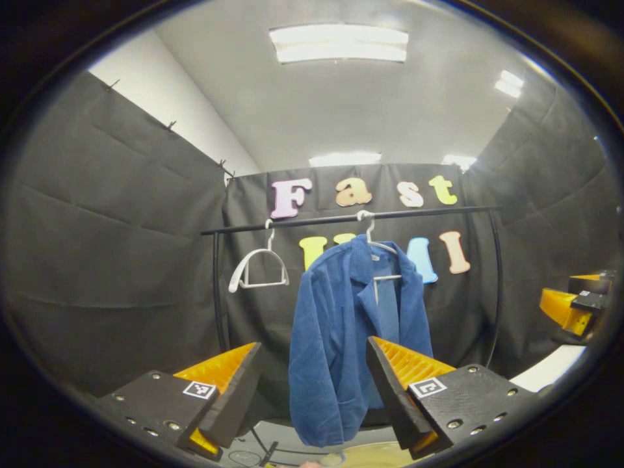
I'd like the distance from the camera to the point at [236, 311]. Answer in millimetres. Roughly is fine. Somewhere near 711 mm.
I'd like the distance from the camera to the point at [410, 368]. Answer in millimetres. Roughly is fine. Somewhere near 88 mm.
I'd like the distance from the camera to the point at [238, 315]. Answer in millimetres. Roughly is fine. Somewhere near 709 mm.
